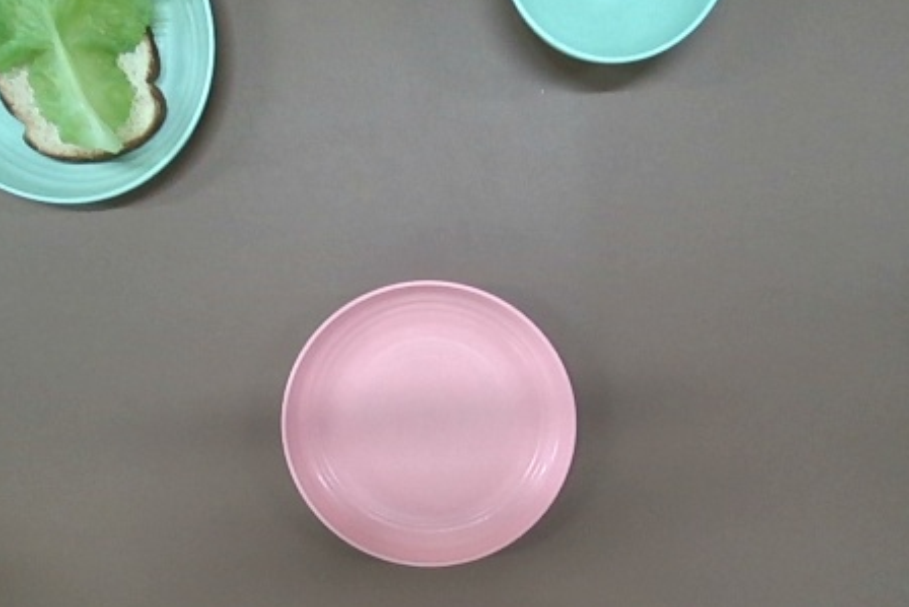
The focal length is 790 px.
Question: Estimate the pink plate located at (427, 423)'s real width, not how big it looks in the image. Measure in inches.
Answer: 7.8 inches

